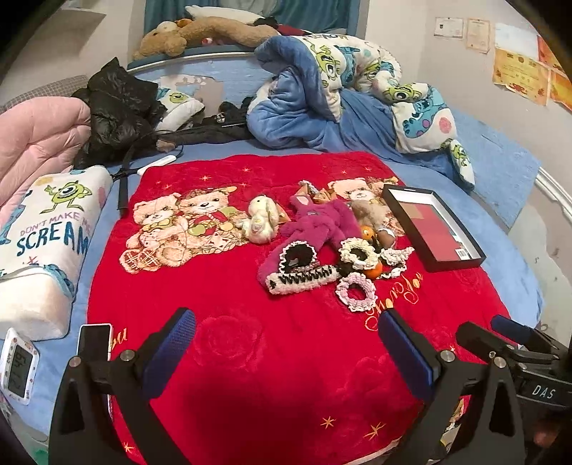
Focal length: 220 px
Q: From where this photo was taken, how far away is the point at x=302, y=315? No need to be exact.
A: about 32 cm
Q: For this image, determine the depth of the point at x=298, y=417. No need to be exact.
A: about 20 cm
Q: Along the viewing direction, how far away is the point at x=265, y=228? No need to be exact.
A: about 41 cm
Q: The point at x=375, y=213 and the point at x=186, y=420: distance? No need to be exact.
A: about 50 cm
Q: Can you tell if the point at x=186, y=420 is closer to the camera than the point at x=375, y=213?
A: yes
